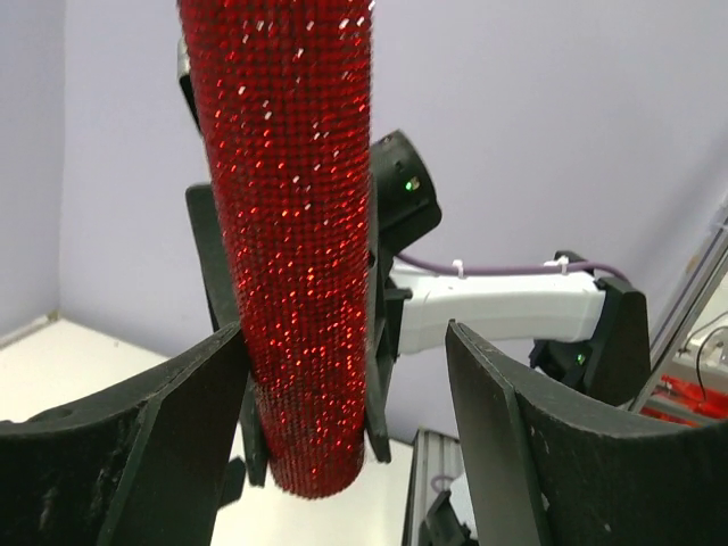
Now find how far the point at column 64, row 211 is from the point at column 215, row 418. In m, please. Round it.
0.88 m

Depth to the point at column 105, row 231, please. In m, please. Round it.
0.81 m

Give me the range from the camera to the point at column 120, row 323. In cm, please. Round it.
87 cm

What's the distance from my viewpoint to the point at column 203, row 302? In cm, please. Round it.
83 cm

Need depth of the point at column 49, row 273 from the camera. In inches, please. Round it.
33 in

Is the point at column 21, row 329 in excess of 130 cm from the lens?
no

